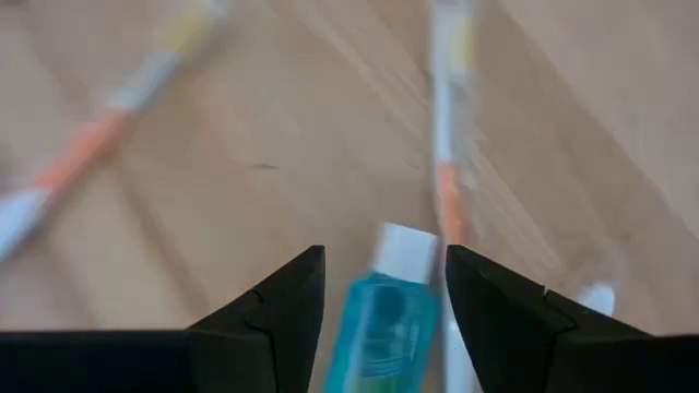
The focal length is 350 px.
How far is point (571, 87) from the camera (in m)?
0.153
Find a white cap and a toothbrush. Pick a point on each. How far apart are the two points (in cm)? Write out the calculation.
White cap: pixel (404, 258), depth ≈ 13.3 cm
Toothbrush: pixel (30, 202), depth ≈ 16.6 cm
Difference across the image ≈ 17.4 cm
Depth difference = 16.6 − 13.3 = 3.3 cm
Distance = √(difference across the image² + depth difference²) = √(17.4² + 3.3²) = 17.7 cm
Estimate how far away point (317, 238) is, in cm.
15.8
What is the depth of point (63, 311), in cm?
16.5
